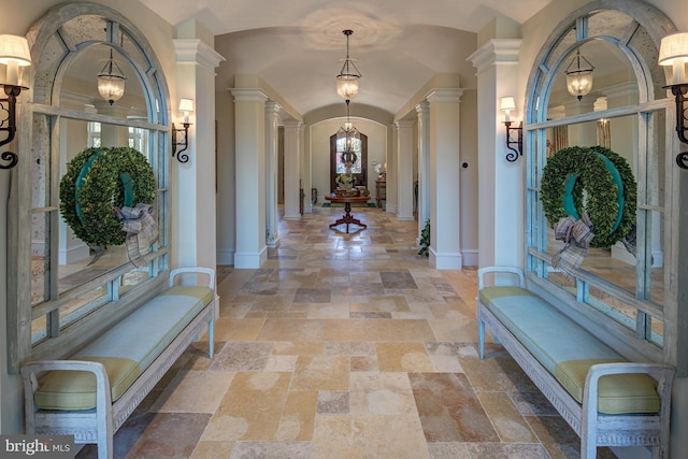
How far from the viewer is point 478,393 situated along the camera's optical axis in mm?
3295

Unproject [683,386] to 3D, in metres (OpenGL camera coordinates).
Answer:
(1.50, -0.69, -2.18)

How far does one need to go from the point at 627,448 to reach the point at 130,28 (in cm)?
390

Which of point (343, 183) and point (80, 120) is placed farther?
point (343, 183)

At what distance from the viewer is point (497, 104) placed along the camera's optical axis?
4273 millimetres

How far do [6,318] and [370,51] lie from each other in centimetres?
628

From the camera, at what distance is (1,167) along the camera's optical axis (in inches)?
82.7

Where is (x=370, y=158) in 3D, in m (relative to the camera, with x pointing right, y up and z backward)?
(1.07, 2.89, -20.08)

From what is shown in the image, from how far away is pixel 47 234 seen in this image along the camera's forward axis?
8.32 ft

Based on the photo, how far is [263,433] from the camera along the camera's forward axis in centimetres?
278

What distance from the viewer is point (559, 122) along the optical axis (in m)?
3.53

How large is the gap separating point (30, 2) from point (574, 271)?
339cm

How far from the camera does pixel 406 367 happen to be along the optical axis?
12.3 ft

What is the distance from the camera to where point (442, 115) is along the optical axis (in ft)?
23.5

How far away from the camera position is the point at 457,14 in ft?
15.0

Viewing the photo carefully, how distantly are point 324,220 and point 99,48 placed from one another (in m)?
11.1

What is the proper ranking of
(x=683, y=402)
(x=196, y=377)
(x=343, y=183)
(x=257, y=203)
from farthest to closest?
(x=343, y=183) → (x=257, y=203) → (x=196, y=377) → (x=683, y=402)

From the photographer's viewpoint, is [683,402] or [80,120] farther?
[80,120]

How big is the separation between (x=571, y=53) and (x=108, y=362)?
345cm

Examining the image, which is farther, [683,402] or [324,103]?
[324,103]

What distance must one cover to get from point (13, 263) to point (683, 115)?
3.03 meters

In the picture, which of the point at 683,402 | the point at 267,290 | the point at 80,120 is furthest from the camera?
the point at 267,290

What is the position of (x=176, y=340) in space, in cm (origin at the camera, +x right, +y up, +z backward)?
(-106, -70, -314)
